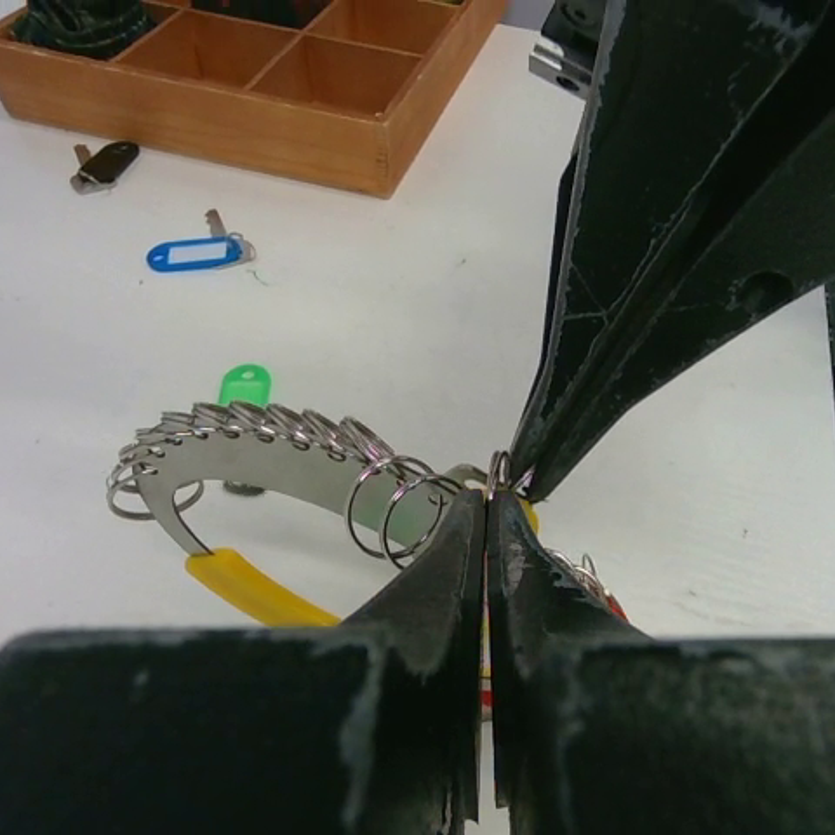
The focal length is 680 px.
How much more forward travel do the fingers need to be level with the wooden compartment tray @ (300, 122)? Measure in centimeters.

29 cm.

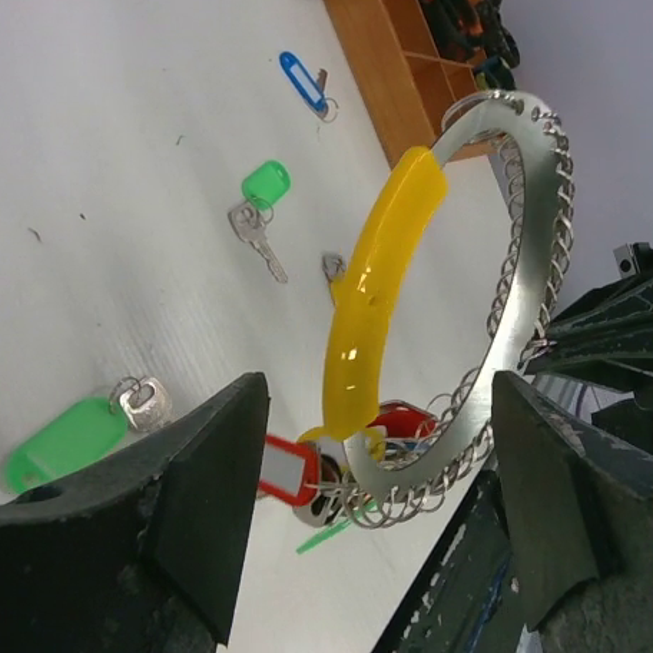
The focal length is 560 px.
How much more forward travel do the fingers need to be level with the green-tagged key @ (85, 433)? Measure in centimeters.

2 cm.

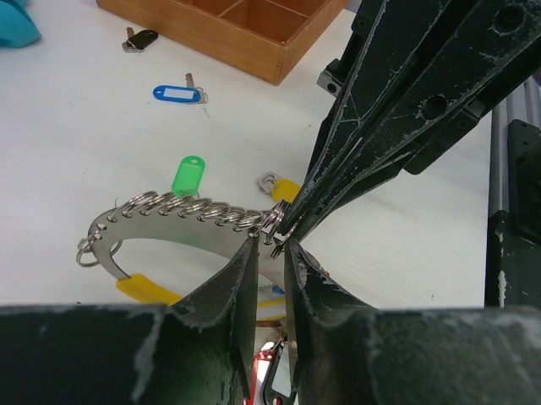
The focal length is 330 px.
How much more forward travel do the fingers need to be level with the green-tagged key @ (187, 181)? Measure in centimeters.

11 cm.

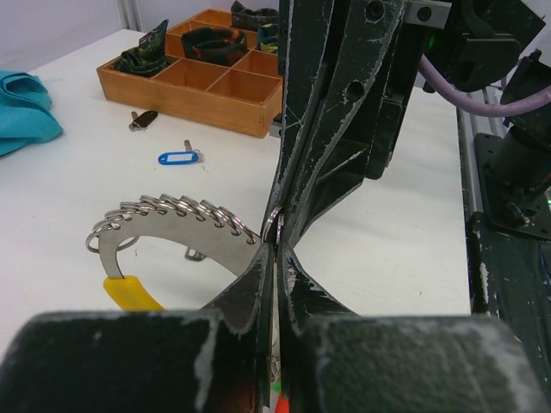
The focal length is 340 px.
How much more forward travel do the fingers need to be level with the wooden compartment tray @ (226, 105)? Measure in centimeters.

30 cm.

